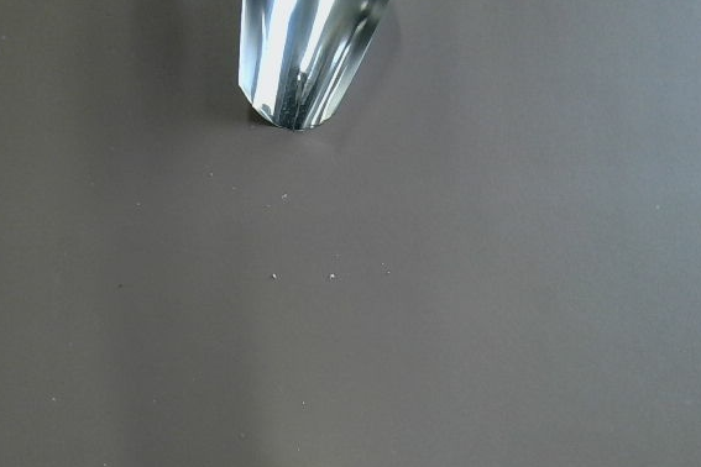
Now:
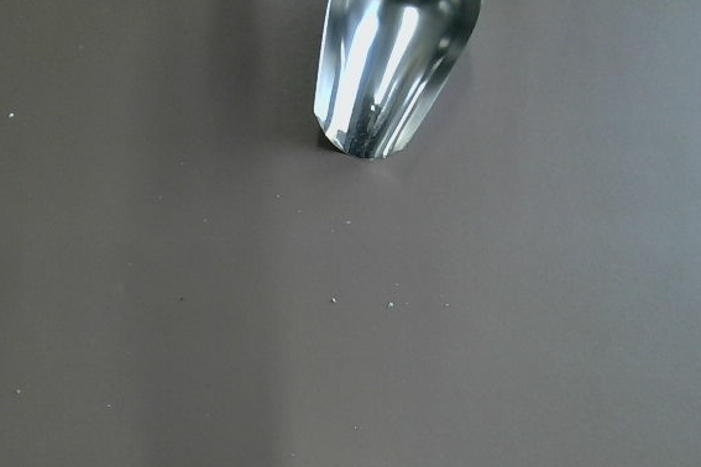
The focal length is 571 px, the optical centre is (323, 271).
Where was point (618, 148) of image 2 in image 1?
[553, 102]
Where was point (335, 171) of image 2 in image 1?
[268, 144]
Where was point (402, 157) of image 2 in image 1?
[333, 125]
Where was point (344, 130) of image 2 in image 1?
[270, 102]
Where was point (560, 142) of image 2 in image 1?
[494, 100]
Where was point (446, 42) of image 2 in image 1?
[368, 4]
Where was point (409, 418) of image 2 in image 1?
[358, 390]
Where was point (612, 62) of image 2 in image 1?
[541, 15]
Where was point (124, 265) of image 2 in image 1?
[60, 255]
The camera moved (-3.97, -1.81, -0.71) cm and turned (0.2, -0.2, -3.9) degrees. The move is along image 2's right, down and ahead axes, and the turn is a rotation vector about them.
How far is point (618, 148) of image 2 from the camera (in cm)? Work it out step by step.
Match in image 1: (553, 102)
Lens distortion: small
Without the rotation = (553, 102) rotated by (-0.2, 0.2, 3.9) degrees = (566, 120)
Parallax in x = 566 - 618 = -52 px
Pixels from centre = 566 - 323 = 243 px
Depth = (focal length * move right - pixels from centre * move ahead) / parallax = (571 * (-3.97) - 243 * (-0.71)) / (-52) = (-2266.87 - (-172.53)) / (-52) = -2094.34 / (-52) = 40.3 cm
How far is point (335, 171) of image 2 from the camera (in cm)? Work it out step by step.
Match in image 1: (268, 144)
Lens distortion: small
Without the rotation = (268, 144) rotated by (-0.2, 0.2, 3.9) degrees = (279, 143)
Parallax in x = 279 - 335 = -56 px
Pixels from centre = 279 - 323 = -44 px
Depth = (focal length * move right - pixels from centre * move ahead) / parallax = (571 * (-3.97) - (-44) * (-0.71)) / (-56) = (-2266.87 - 31.24) / (-56) = -2298.11 / (-56) = 41.0 cm
